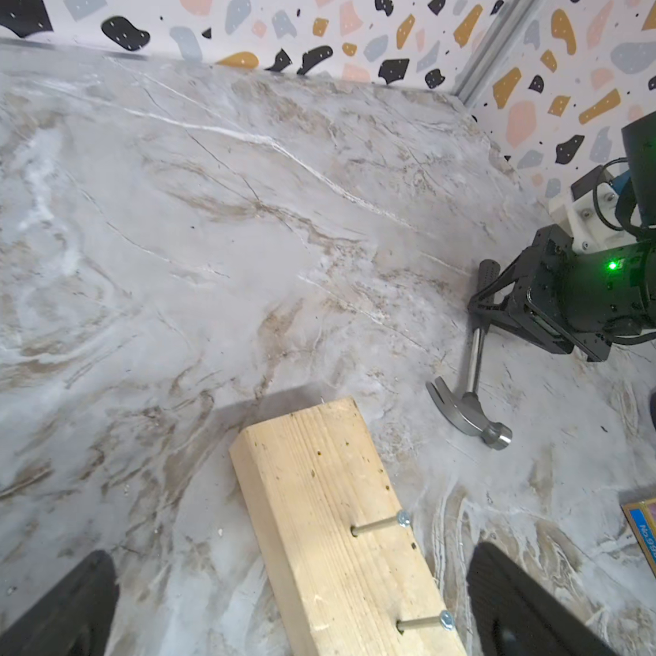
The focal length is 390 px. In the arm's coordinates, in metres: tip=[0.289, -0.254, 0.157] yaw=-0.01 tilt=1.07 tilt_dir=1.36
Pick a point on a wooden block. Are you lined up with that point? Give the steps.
Wooden block: pixel (350, 584)
Where the gripper would land, going straight down: (197, 590)
Error right in the picture ≈ 0.074 m
Error up in the picture ≈ 0.002 m
Picture right, in the arm's axes = (cos(yaw), sin(yaw)) = (cos(-0.01), sin(-0.01)) = (1.000, -0.010)
Picture up, in the arm's axes = (-sin(yaw), cos(yaw)) = (0.010, 1.000)
Move = error right × picture right + error up × picture up = 0.074 × (1.000, -0.010) + 0.002 × (0.010, 1.000) = (0.074, 0.001) m
Target = tip + move = (0.289, -0.254) + (0.074, 0.001) = (0.363, -0.253) m
Distance to move = √(0.074² + 0.001²) = 0.074 m
Lined up (within 0.02 m)? 0.074 ≥ 0.02, so no
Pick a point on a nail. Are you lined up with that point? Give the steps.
Nail: pixel (399, 519)
Where the gripper would land, going straight down: (197, 590)
Error right in the picture ≈ 0.105 m
Error up in the picture ≈ 0.033 m
Picture right, in the arm's axes = (cos(yaw), sin(yaw)) = (cos(-0.01), sin(-0.01)) = (1.000, -0.010)
Picture up, in the arm's axes = (-sin(yaw), cos(yaw)) = (0.010, 1.000)
Move = error right × picture right + error up × picture up = 0.105 × (1.000, -0.010) + 0.033 × (0.010, 1.000) = (0.105, 0.032) m
Target = tip + move = (0.289, -0.254) + (0.105, 0.032) = (0.394, -0.222) m
Distance to move = √(0.105² + 0.032²) = 0.110 m
Lined up (within 0.02 m)? 0.110 ≥ 0.02, so no
